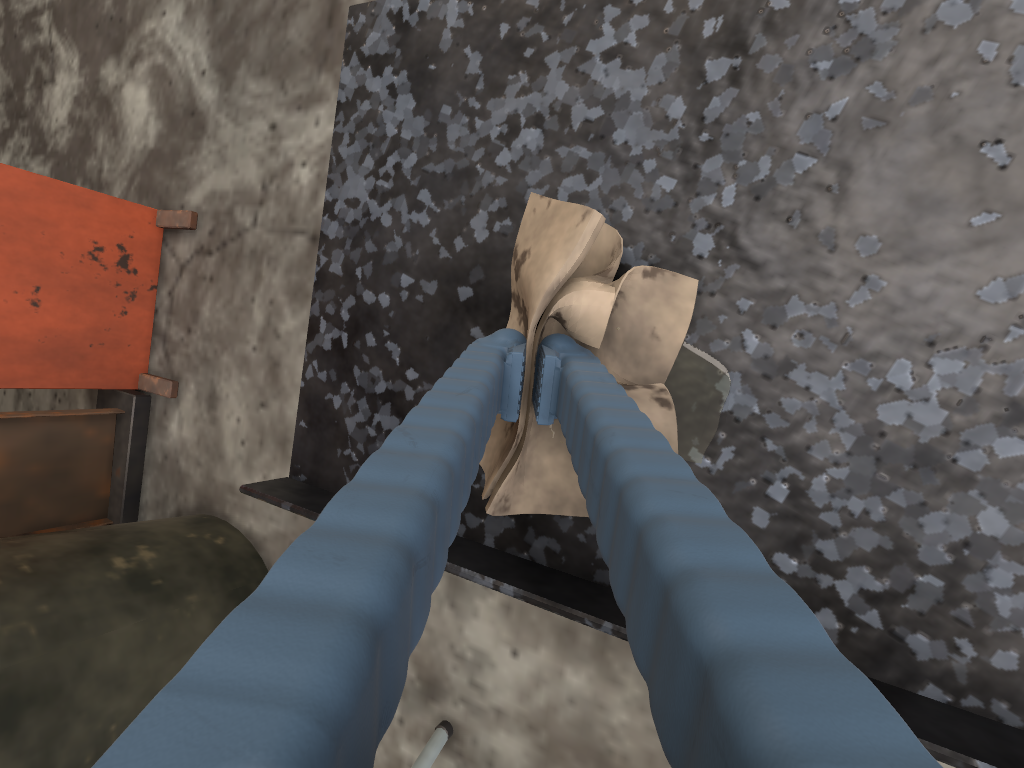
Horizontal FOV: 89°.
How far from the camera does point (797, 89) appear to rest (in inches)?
10.52

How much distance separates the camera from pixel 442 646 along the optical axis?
2.906 feet

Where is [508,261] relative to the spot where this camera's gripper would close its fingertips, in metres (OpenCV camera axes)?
(-0.013, -0.074, 0.036)

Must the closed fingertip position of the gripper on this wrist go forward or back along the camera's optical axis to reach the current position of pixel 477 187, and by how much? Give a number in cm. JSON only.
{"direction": "forward", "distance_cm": 4.7}

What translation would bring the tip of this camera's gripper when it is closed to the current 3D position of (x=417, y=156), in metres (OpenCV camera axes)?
(-0.078, -0.157, 0.070)

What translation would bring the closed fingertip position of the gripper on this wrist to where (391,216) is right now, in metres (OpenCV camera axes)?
(-0.099, -0.117, 0.079)

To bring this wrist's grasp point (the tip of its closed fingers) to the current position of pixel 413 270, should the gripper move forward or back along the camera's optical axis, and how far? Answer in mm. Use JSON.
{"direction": "forward", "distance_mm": 70}

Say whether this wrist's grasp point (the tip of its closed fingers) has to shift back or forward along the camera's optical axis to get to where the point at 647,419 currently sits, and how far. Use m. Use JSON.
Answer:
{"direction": "back", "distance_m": 0.120}

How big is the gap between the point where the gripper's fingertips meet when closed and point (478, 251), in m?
0.101

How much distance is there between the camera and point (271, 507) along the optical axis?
107.4cm

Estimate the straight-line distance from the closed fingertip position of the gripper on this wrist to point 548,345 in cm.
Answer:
2.4

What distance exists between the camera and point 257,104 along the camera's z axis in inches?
43.68

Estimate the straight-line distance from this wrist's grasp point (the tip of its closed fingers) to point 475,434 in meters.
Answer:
0.128

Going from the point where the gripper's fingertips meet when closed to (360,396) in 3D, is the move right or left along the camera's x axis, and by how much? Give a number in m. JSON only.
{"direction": "left", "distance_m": 0.125}

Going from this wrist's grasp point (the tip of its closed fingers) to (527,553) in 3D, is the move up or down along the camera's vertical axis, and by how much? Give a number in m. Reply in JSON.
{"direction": "down", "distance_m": 0.113}

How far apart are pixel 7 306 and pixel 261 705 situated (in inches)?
53.90

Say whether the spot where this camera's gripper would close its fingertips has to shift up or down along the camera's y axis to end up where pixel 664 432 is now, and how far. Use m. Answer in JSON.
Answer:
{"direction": "down", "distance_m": 0.033}

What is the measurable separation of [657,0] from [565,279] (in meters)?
0.177

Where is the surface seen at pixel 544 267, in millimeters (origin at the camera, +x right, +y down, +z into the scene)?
(17, -60, 269)

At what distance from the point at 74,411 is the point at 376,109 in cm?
120.0
